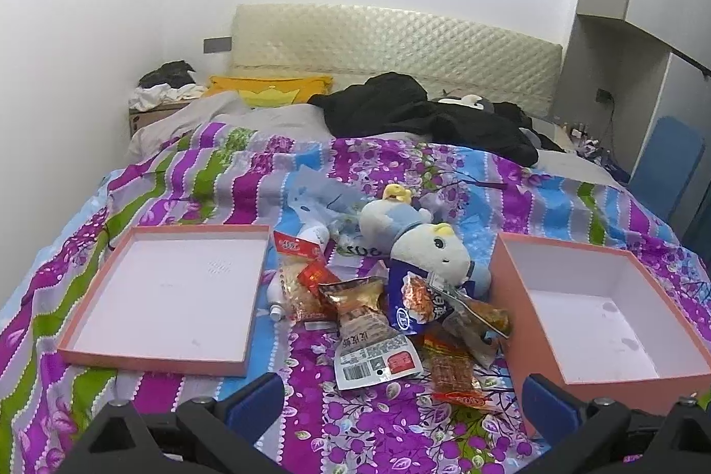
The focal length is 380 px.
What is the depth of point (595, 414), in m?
0.09
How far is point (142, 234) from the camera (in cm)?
65.8
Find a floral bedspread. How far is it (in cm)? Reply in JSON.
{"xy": [220, 173], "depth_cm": 82.5}
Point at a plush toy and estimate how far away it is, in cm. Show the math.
Location: (392, 226)
Edges: (366, 204), (489, 274)
Apparent size = sqrt((489 - 366)^2 + (274 - 204)^2) = 142 px
True size ≈ 25.1 cm
Distance from the camera = focal length * true size / apparent size = 380 * 25.1 / 142 = 67.2 cm
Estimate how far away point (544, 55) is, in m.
1.78
